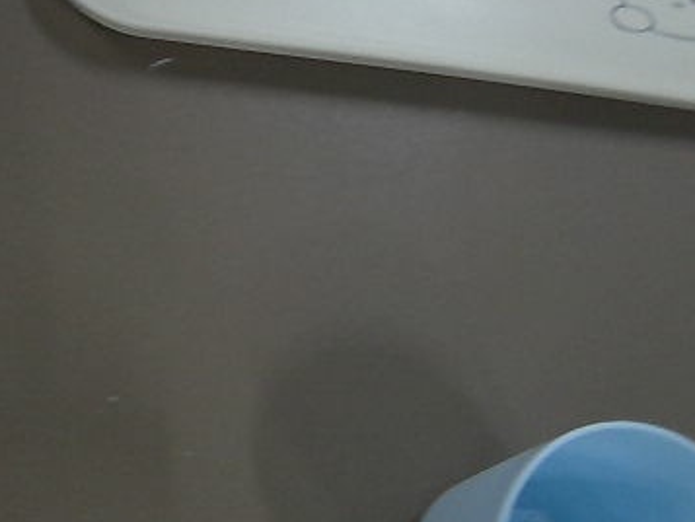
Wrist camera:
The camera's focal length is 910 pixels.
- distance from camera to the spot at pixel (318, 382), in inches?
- 11.3 inches
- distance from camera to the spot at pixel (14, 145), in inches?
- 11.0 inches
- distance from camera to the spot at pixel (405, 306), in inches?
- 12.0 inches
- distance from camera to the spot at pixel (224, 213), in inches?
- 11.6 inches
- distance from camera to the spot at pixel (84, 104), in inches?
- 11.4 inches
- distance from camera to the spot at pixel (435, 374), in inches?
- 11.8 inches
